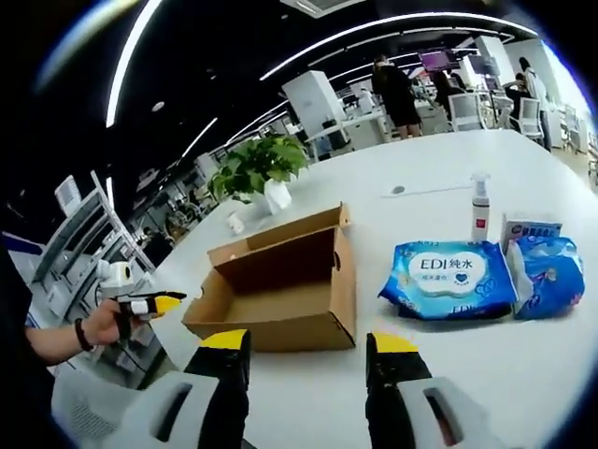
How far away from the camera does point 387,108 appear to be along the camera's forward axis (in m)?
2.06

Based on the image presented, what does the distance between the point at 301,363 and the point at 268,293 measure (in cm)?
17.8

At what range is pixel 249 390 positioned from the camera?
225 mm

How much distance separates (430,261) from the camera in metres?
0.23

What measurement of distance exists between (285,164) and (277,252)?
1.455 feet

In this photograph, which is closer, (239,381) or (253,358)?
(239,381)

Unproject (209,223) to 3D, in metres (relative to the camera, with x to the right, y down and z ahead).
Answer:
(-0.712, -0.129, 1.318)

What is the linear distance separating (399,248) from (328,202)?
37.0cm

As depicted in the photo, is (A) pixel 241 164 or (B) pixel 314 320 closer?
(B) pixel 314 320

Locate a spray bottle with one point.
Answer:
[479, 208]

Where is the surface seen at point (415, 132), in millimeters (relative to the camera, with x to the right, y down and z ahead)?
(1485, -1489, 2116)

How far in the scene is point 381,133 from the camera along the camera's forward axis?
2819mm

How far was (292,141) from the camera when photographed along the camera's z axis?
685 millimetres

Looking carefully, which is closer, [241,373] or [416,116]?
[241,373]

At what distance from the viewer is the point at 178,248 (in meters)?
1.25

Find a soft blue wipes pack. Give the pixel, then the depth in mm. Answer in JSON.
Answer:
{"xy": [448, 278], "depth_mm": 196}

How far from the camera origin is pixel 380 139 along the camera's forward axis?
9.195ft

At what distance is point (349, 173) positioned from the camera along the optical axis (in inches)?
29.55

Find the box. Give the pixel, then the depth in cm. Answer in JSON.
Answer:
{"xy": [280, 290], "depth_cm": 38.0}

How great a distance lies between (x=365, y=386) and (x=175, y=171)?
263.18 inches
